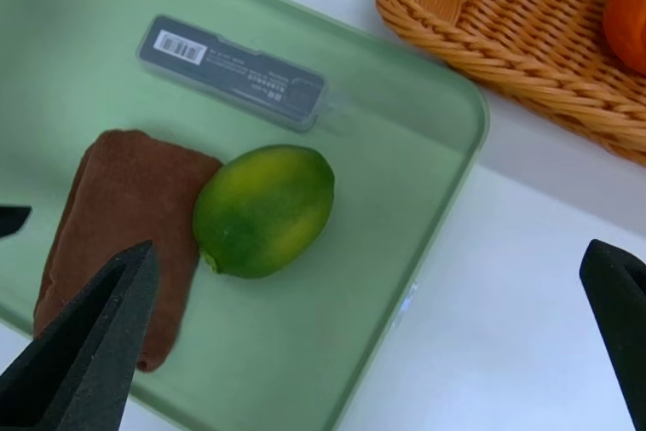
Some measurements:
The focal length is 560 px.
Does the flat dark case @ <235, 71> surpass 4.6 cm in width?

no

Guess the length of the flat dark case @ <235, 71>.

12.5 cm

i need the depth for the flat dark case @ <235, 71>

35.2 cm

